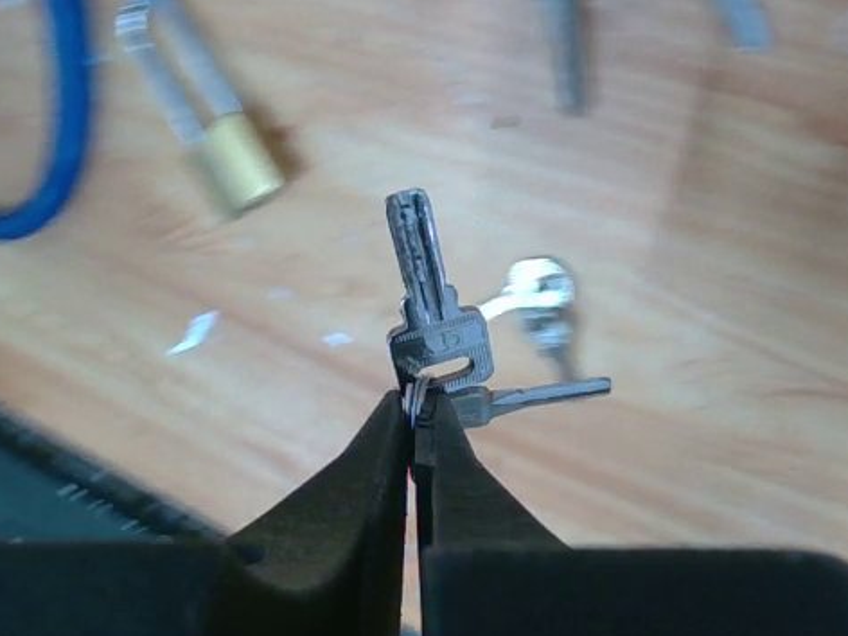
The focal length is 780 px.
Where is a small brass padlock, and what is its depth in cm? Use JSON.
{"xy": [227, 153], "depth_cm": 23.9}
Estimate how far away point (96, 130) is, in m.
0.278
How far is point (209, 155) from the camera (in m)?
0.243
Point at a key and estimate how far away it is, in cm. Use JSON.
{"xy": [439, 336], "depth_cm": 13.7}
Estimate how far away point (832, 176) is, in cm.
17.5
